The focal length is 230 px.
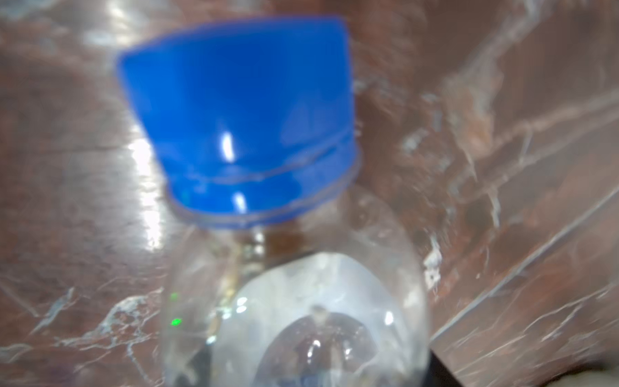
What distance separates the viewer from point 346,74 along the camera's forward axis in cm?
6.6

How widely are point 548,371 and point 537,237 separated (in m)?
0.293

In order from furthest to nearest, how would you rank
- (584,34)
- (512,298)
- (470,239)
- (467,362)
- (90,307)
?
1. (467,362)
2. (512,298)
3. (470,239)
4. (90,307)
5. (584,34)

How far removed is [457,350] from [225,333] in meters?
0.202

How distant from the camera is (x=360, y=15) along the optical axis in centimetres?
6.0

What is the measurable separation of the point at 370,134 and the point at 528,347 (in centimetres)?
29.1

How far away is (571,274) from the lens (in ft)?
0.524

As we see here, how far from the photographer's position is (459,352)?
0.195m

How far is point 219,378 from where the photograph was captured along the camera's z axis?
77 millimetres

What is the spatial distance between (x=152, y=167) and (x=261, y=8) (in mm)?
52

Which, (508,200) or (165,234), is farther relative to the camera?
(508,200)

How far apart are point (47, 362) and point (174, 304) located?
0.069m

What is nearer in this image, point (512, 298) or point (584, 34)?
point (584, 34)

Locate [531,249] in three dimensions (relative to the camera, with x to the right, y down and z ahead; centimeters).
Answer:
(13.1, 3.1, 13.3)

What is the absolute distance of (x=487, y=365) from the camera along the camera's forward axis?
22.9 centimetres

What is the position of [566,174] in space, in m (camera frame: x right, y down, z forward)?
(0.120, -0.008, 0.106)

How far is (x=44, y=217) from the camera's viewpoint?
0.072 m

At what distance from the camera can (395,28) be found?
63 mm

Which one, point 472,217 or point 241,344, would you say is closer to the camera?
point 241,344

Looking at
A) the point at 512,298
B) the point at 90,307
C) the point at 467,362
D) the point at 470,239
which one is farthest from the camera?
the point at 467,362

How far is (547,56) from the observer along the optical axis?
0.246 ft

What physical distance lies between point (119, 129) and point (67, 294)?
7.0 cm

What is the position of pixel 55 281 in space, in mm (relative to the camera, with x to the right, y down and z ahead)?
(-92, 30, 85)
